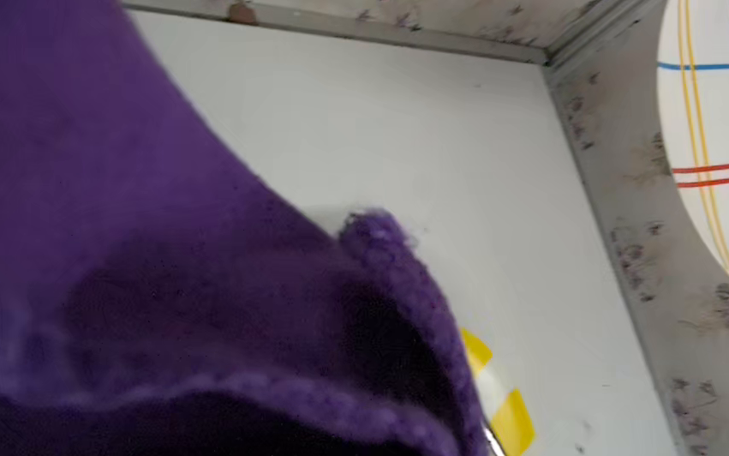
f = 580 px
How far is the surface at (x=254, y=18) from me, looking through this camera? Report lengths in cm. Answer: About 60.6 centimetres.
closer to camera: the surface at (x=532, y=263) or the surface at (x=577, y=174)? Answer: The surface at (x=532, y=263).
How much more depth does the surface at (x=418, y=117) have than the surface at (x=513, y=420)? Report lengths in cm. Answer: About 21.3 centimetres.
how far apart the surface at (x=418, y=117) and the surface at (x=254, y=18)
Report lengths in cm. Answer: About 20.0 centimetres.
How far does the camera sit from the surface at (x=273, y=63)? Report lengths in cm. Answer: About 58.5 centimetres.
